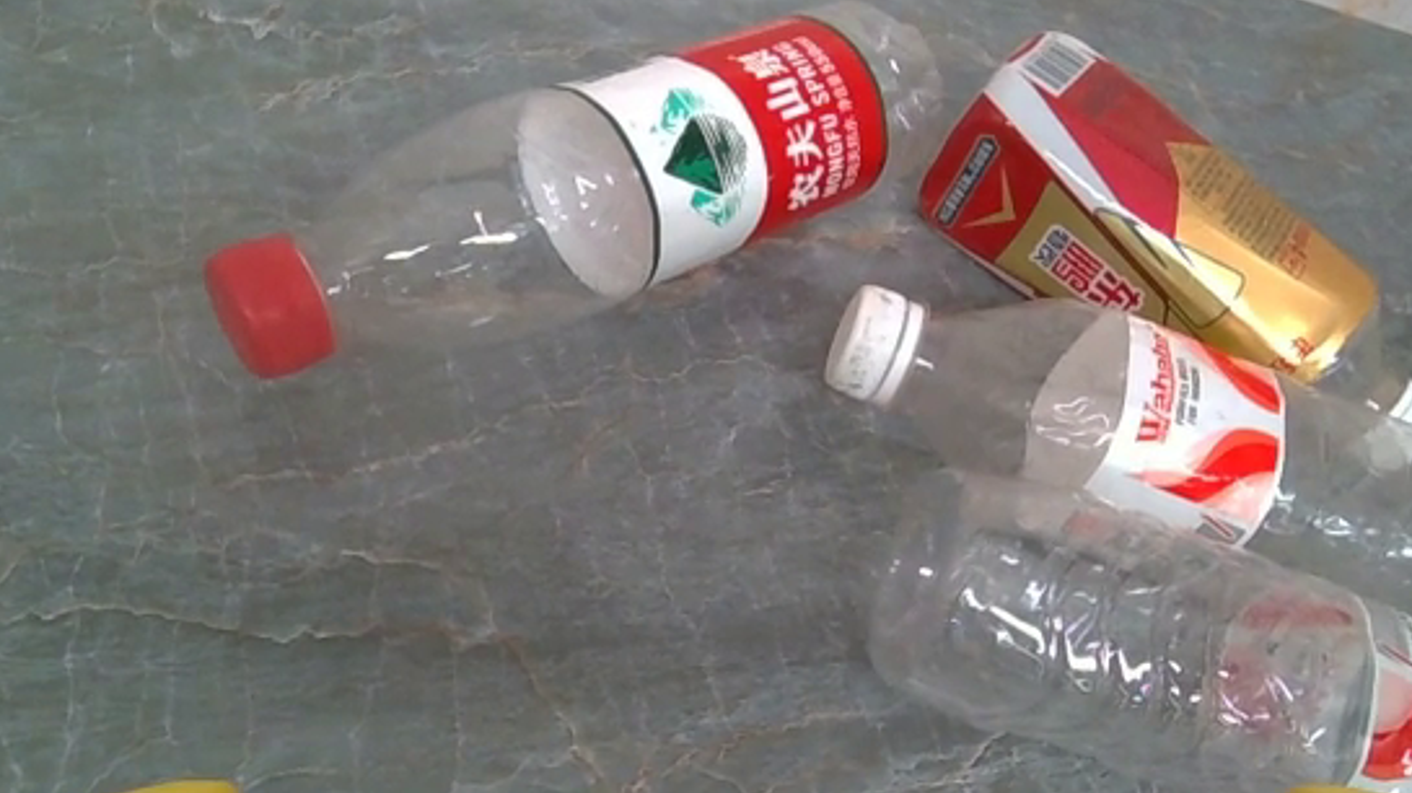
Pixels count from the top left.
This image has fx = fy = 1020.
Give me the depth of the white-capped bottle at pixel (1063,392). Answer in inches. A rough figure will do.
11
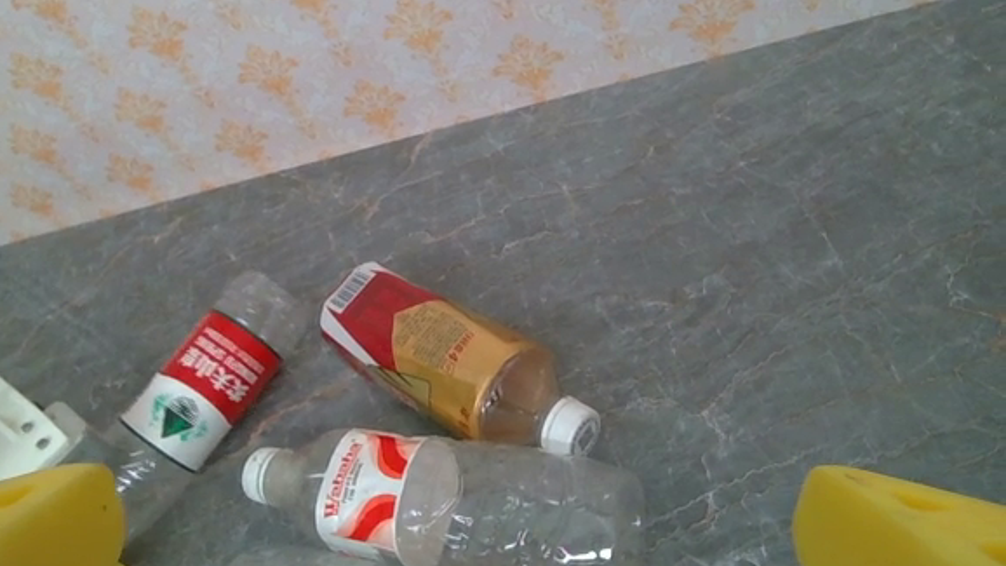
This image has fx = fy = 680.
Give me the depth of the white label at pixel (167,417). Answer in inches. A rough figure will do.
17
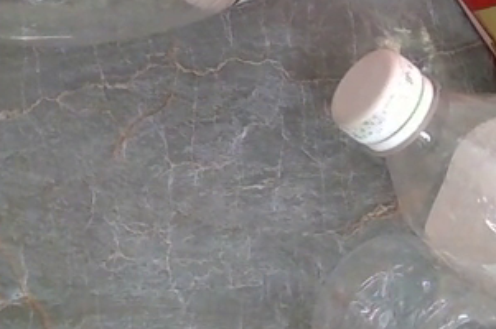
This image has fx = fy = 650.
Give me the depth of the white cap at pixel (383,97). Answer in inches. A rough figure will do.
8
